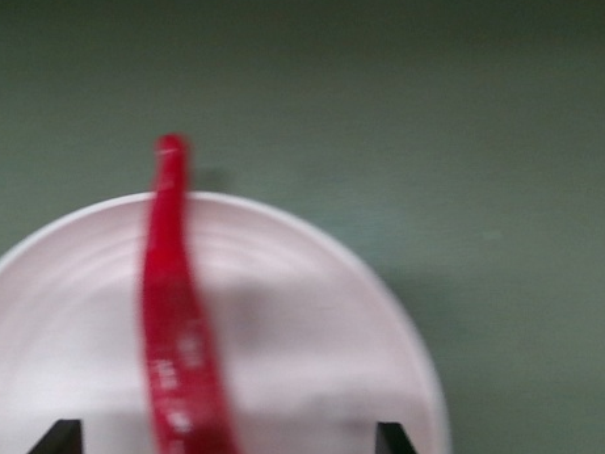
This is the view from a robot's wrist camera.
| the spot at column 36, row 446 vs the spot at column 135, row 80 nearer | the spot at column 36, row 446 |
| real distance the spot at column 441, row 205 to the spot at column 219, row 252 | 3.9 inches |
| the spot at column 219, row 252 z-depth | 8.2 inches |
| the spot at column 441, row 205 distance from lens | 8.9 inches |
